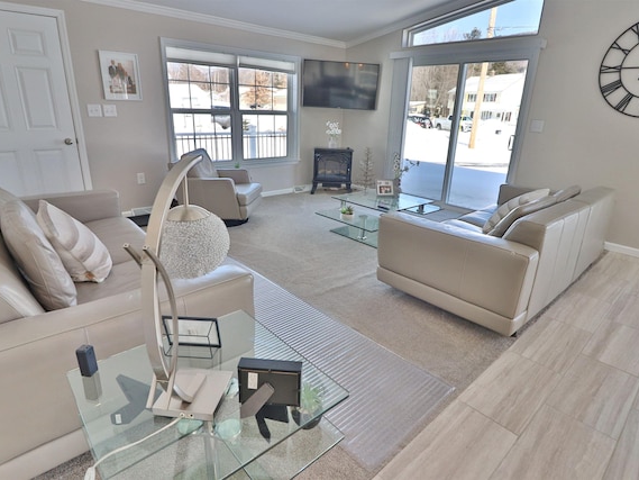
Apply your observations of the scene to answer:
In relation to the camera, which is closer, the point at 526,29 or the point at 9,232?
the point at 9,232

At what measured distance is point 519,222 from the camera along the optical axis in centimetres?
213

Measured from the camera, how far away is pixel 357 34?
5.48 m

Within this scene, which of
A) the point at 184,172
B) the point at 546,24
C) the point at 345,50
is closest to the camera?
the point at 184,172

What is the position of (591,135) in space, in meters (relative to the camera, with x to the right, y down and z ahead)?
(2.79, -1.07, 3.73)

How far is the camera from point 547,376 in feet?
6.34

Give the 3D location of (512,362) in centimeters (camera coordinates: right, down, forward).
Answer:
(108, 68, 203)

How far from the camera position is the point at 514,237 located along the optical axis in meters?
2.14

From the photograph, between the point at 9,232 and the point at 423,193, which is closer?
the point at 9,232

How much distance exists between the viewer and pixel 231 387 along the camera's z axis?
1.18 metres

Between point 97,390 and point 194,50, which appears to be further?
point 194,50

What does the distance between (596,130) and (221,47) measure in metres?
4.35

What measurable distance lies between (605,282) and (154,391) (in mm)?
3512

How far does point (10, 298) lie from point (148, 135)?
3.63 meters

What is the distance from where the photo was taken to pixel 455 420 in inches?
64.3

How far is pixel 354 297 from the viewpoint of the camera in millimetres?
2736

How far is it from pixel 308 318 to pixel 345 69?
14.4 ft

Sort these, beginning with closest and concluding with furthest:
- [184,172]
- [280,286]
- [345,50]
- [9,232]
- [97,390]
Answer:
1. [184,172]
2. [97,390]
3. [9,232]
4. [280,286]
5. [345,50]

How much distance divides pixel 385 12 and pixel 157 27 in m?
2.76

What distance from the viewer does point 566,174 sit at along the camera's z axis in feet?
13.0

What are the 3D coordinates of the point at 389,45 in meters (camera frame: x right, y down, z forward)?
(1.03, -2.86, 5.38)

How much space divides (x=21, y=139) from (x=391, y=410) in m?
4.18

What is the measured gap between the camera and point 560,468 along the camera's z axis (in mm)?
1431
